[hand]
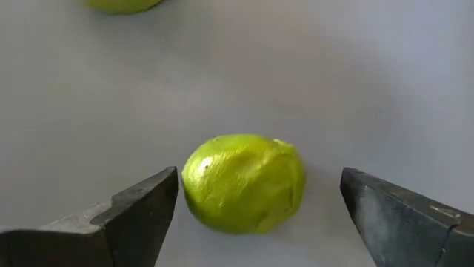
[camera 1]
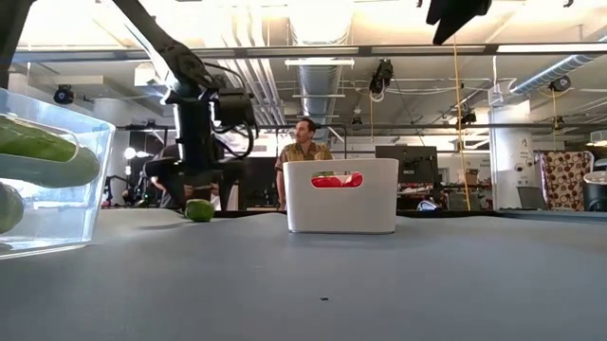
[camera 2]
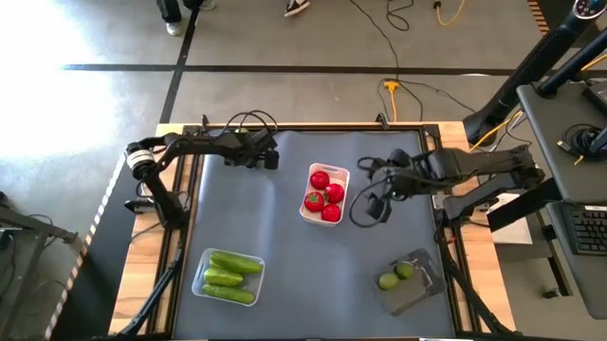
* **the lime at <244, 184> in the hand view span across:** 5.2 centimeters.
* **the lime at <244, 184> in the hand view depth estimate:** 9.2 centimeters.
